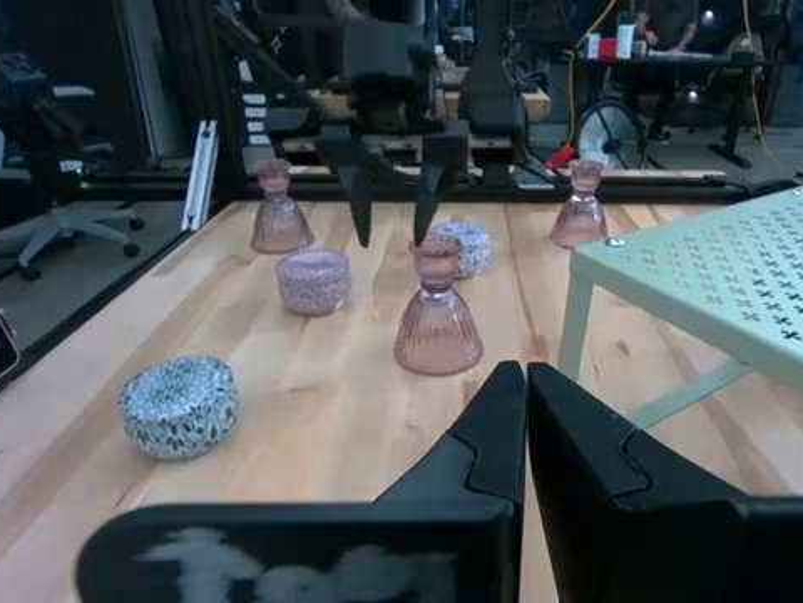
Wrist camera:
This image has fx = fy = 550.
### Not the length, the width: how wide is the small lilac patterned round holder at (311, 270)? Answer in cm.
The estimated width of the small lilac patterned round holder at (311, 270) is 6.0 centimeters.

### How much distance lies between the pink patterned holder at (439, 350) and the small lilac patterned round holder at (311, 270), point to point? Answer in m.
The vector from the pink patterned holder at (439, 350) to the small lilac patterned round holder at (311, 270) has a length of 0.141 meters.

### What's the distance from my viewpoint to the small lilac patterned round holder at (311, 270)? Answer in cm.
The estimated depth of the small lilac patterned round holder at (311, 270) from the camera is 46.1 centimeters.

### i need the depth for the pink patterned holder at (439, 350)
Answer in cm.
The camera is separated from the pink patterned holder at (439, 350) by 40.3 centimeters.

